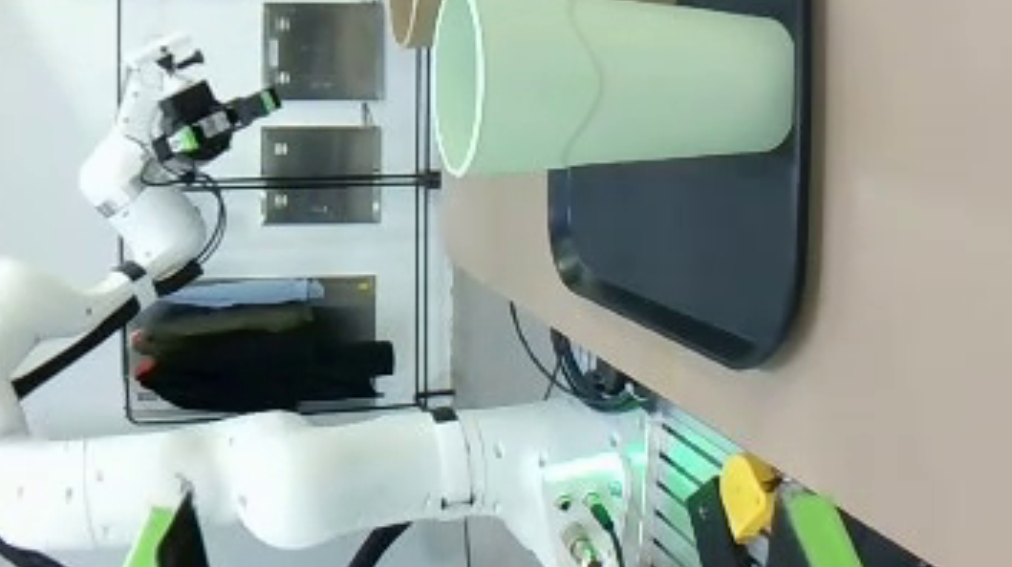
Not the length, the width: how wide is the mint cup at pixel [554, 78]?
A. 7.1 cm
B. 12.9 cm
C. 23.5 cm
A.
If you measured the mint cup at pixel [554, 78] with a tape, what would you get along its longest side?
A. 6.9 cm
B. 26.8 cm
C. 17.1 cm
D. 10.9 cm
C.
